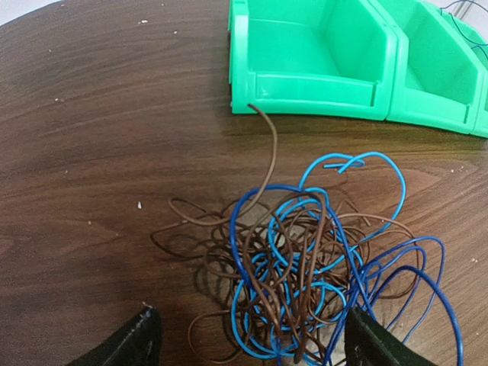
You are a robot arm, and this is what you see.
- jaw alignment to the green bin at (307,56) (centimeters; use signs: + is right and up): (5.5, 11.5)
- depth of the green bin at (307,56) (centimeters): 23.5
